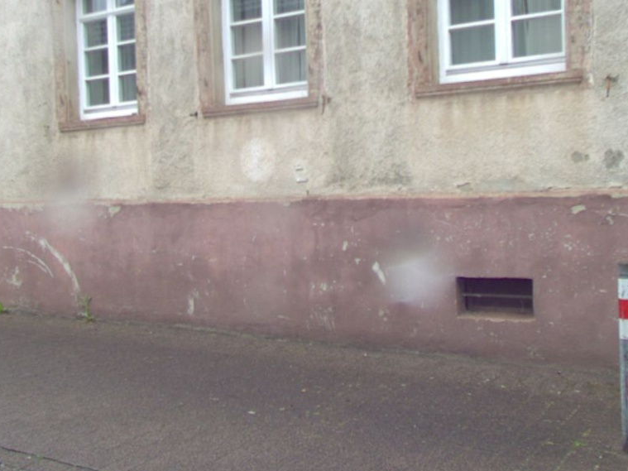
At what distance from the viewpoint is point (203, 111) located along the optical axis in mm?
7509

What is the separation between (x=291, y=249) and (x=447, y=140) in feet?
5.35

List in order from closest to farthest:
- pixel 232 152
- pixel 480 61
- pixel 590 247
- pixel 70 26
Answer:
pixel 590 247 < pixel 480 61 < pixel 232 152 < pixel 70 26

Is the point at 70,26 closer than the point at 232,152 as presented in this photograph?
No

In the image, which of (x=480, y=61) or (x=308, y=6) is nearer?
(x=480, y=61)

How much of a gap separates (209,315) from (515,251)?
291cm

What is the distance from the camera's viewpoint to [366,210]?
663 centimetres

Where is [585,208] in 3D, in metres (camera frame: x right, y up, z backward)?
(1.84, 0.18, -5.73)

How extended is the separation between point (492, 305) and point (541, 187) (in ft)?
3.21

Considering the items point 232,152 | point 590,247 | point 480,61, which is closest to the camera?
point 590,247

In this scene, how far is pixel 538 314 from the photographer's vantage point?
608cm

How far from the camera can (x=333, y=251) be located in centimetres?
677

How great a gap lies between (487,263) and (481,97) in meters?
1.20

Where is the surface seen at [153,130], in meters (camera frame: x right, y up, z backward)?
(-1.54, 0.98, -7.82)

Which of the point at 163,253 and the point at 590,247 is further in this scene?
the point at 163,253

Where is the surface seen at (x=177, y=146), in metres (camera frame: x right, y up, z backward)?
(-1.28, 0.81, -7.66)

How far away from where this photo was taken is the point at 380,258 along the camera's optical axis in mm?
6576

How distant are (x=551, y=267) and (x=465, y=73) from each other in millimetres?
1586

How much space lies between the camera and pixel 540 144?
5870mm

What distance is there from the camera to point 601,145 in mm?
5695

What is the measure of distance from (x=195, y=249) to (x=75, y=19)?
287 cm

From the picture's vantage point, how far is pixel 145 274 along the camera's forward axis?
26.0ft

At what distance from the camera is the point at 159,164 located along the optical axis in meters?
7.81
